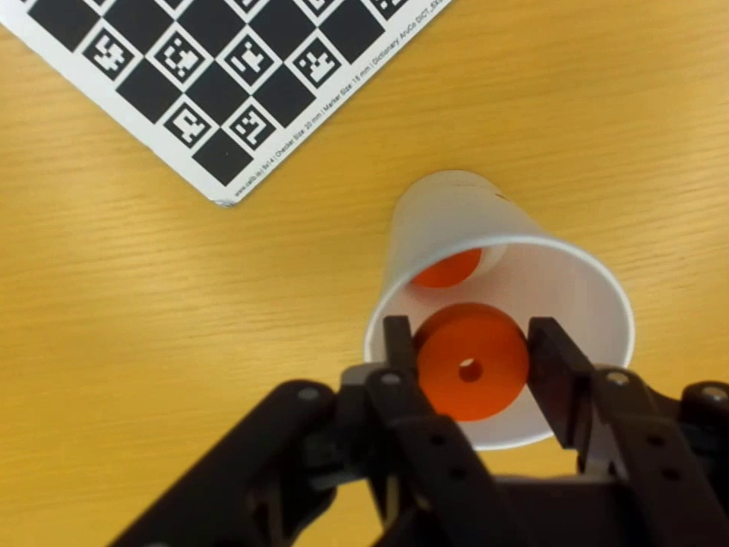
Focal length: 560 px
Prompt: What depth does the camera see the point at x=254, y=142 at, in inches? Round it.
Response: 10 in

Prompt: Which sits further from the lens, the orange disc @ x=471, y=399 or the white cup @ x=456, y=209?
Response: the white cup

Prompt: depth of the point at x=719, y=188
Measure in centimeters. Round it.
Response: 27 cm

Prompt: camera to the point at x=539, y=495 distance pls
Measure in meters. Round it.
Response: 0.09 m

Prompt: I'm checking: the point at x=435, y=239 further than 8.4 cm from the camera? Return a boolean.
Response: true

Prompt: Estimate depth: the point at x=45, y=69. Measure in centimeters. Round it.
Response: 24 cm

